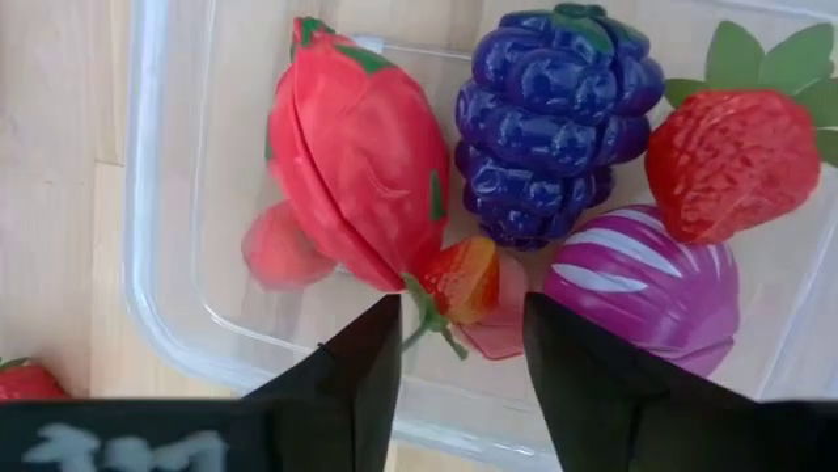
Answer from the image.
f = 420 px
How far is the big red fruit @ (x=354, y=159) beyond where the jaws currently end, along the gripper axis? -> 0.7 cm.
To reach the small strawberry @ (x=461, y=277), how far do I go left or right, up or down, forward or back? -> Left: 0.0 cm, up: 0.9 cm, forward: 0.1 cm.
Is the pointing axis of your fingers within 2 cm of the big red fruit @ (x=354, y=159)? Reply YES or NO. -> NO.
